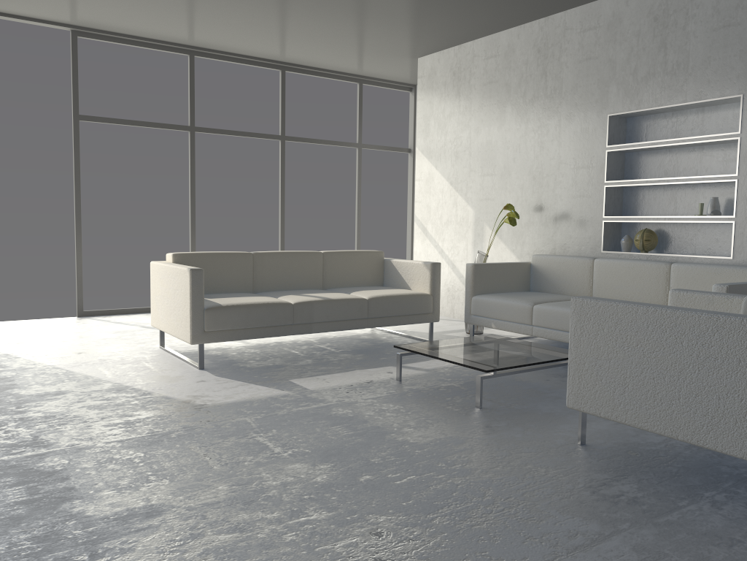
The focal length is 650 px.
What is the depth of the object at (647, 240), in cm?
454.1
